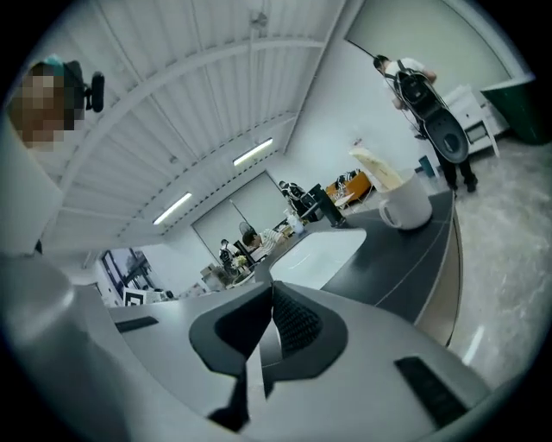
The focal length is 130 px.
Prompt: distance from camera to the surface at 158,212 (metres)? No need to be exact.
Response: 2.6 m

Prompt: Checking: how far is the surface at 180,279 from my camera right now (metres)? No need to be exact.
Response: 3.6 m

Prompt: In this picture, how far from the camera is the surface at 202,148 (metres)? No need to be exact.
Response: 2.3 m

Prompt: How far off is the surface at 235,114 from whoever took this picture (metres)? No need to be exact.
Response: 2.1 m

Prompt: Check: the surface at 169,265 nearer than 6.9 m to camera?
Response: yep

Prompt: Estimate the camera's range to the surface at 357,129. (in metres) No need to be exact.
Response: 2.2 m

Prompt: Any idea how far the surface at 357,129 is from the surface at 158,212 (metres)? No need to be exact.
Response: 5.0 m

